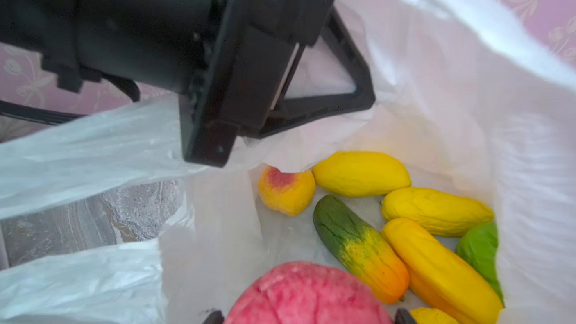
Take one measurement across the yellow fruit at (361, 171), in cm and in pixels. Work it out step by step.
Real size ≈ 5.1 cm
Endpoints: (361, 152), (361, 196)
Size in pixels = 196 - 152 = 44 px
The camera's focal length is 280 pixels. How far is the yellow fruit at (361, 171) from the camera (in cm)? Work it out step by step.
Distance from the camera = focal length * real size / size in pixels = 280 * 5.1 / 44 = 32.5 cm
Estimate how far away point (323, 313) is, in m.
0.069
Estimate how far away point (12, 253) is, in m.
0.297
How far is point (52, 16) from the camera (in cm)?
7.6
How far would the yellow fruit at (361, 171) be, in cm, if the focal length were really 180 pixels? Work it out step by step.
Distance from the camera = focal length * real size / size in pixels = 180 * 5.1 / 44 = 20.9 cm
